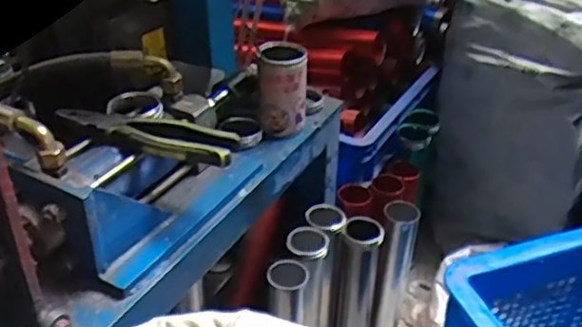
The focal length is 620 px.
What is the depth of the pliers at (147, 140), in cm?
65.4
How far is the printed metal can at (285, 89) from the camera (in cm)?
82.5
